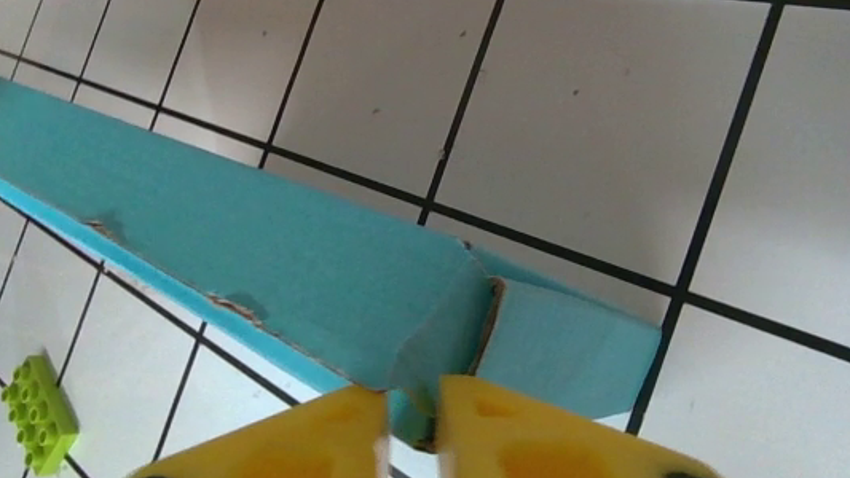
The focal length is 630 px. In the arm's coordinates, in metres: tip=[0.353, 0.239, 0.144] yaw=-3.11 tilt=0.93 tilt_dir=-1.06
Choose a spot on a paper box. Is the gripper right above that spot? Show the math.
Paper box: at (257, 254)
Going straight down, the gripper lands at: (413, 412)
Error right in the image ≈ -0.026 m
Error up in the image ≈ 0.026 m
Image right, in the arm's axes = (cos(yaw), sin(yaw)) = (cos(-3.11), sin(-3.11)) = (-1.000, -0.032)
Image up, in the arm's axes = (-sin(yaw), cos(yaw)) = (0.032, -1.000)
Move = error right × image right + error up × image up = -0.026 × (-1.000, -0.032) + 0.026 × (0.032, -1.000) = (0.027, -0.025) m
Target = tip + move = (0.353, 0.239) + (0.027, -0.025) = (0.380, 0.214) m
Distance to move = √(0.027² + (-0.025)²) = 0.037 m
Lined up (within 0.02 m)? 0.037 ≥ 0.02, so no
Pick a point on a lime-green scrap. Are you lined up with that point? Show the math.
Lime-green scrap: at (43, 413)
Going straight down, the gripper lands at: (413, 412)
Error right in the image ≈ -0.319 m
Error up in the image ≈ -0.005 m
Image right, in the arm's axes = (cos(yaw), sin(yaw)) = (cos(-3.11), sin(-3.11)) = (-1.000, -0.032)
Image up, in the arm's axes = (-sin(yaw), cos(yaw)) = (0.032, -1.000)
Move = error right × image right + error up × image up = -0.319 × (-1.000, -0.032) + (-0.005) × (0.032, -1.000) = (0.319, 0.015) m
Target = tip + move = (0.353, 0.239) + (0.319, 0.015) = (0.672, 0.254) m
Distance to move = √(0.319² + 0.015²) = 0.319 m
Lined up (within 0.02 m)? 0.319 ≥ 0.02, so no
